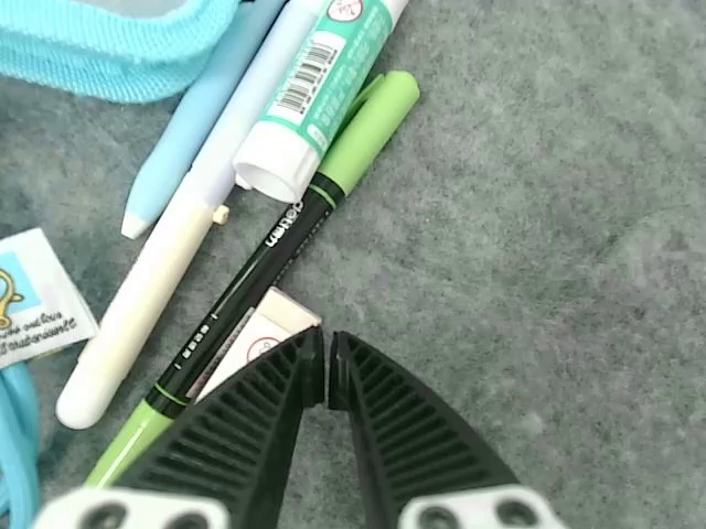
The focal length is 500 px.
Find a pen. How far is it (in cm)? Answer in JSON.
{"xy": [259, 266], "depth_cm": 13.2}
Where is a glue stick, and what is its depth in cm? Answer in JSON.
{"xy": [321, 93], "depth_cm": 12.8}
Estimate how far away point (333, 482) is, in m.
0.133
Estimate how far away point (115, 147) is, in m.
0.139
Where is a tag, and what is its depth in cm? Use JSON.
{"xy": [39, 303], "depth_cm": 11.7}
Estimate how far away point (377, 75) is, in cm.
15.1
